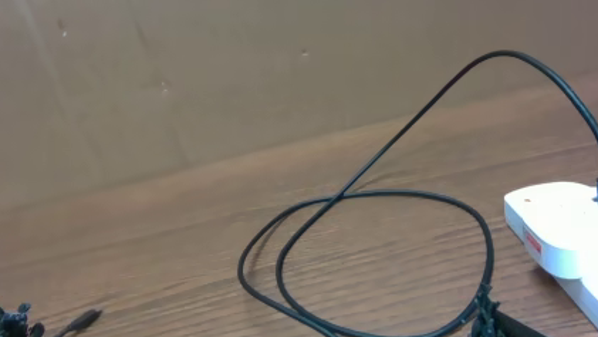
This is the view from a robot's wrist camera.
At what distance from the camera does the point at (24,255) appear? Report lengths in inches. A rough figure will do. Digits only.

21

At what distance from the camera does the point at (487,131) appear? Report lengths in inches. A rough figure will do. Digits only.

21

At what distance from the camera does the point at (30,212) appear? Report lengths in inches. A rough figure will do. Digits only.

25

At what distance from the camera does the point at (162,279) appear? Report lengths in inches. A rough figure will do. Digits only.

17

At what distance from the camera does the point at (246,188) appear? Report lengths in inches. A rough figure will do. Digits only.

22

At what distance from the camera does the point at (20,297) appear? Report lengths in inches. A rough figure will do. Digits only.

18

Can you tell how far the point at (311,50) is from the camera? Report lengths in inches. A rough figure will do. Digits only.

23

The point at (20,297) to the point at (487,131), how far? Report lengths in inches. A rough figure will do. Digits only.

21

